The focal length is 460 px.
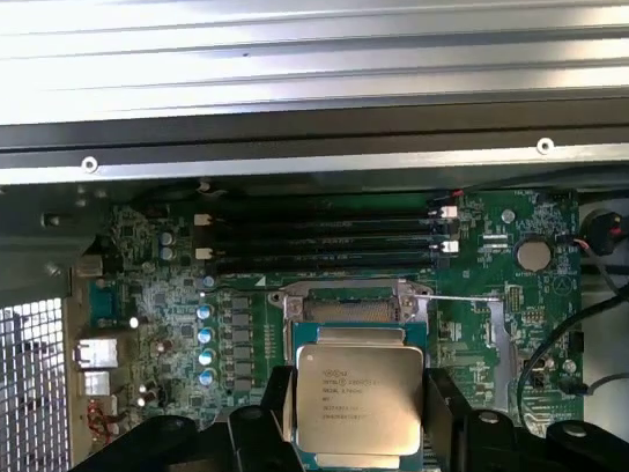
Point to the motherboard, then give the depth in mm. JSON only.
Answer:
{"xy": [498, 318], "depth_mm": 279}

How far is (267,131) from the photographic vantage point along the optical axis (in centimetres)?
13.7

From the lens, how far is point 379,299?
0.281 meters

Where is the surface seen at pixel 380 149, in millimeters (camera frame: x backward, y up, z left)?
(-135, 25, -20)

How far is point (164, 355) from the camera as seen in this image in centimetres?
29.3

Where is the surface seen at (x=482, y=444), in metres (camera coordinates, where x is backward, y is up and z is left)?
(-0.087, -0.041, -0.033)

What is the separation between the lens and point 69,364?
262mm

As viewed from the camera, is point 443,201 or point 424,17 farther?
point 424,17

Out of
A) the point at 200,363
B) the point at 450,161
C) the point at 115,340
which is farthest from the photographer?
the point at 200,363

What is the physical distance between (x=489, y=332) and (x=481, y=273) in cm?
3.7

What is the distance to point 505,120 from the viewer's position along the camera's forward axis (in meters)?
0.132

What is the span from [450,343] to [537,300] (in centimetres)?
6.0

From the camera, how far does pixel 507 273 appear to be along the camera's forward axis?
0.920 feet

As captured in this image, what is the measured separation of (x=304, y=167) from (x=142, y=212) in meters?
0.193

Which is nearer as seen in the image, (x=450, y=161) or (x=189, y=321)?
(x=450, y=161)

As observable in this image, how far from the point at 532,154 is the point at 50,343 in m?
0.322

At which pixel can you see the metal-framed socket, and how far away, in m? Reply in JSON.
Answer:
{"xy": [348, 307], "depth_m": 0.281}

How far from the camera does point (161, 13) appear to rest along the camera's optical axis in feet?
1.052

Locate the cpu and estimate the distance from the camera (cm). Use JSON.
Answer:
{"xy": [357, 399], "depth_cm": 13.5}

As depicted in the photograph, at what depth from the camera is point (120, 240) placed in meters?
0.297
